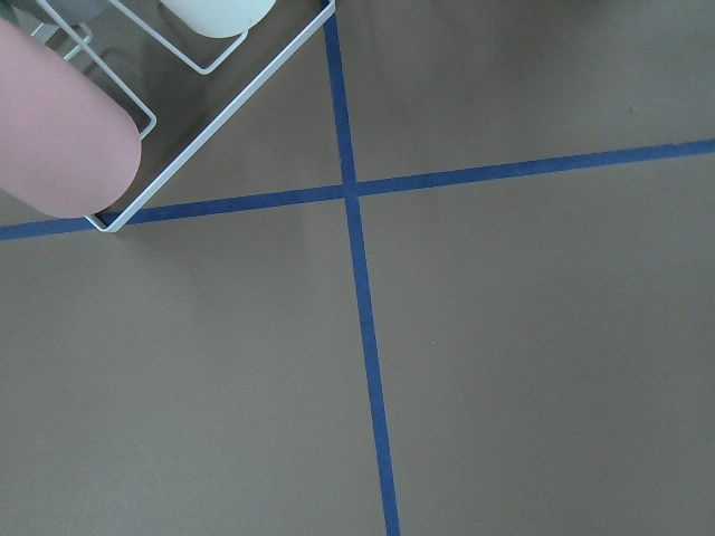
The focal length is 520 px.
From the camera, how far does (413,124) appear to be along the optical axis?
367 mm

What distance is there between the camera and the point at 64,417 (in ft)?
1.21

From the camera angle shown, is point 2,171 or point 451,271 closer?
point 2,171

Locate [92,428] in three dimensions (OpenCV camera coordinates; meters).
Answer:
(-0.189, 0.112, 0.369)

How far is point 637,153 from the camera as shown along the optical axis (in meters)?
0.37

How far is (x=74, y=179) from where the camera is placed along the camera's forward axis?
0.27m

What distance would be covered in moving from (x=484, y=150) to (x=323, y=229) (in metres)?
0.13

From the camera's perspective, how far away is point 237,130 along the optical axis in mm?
366

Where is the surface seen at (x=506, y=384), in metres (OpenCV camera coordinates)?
(0.106, 0.081, 0.372)

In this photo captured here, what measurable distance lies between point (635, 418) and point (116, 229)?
393 millimetres

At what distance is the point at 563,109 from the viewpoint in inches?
14.50

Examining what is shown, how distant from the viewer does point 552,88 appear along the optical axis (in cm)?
36.8

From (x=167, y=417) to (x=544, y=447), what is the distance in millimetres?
271

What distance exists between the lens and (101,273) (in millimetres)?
367

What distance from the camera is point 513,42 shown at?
36.7 cm

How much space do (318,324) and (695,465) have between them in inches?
11.50

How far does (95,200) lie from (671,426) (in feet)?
1.35

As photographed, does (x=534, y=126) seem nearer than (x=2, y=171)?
No

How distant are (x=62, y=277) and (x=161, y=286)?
7.0 centimetres

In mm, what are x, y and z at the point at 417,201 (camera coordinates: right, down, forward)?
(42, -49, 369)
